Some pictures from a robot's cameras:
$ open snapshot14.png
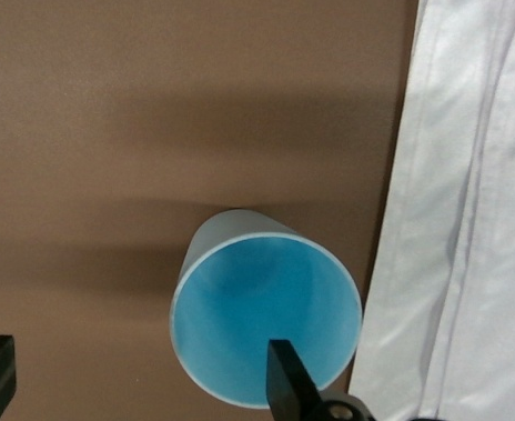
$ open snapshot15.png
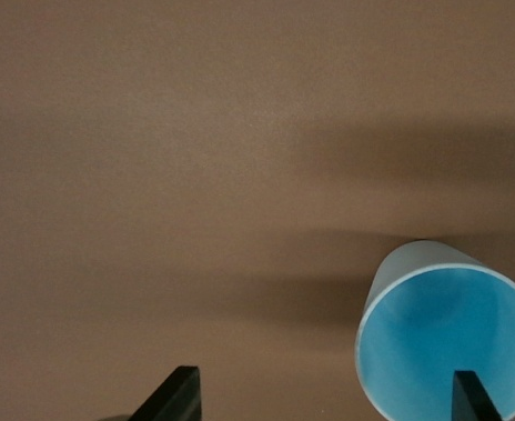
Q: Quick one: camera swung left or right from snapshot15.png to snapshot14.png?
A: right
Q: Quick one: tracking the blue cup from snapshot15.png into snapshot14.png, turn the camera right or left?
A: left
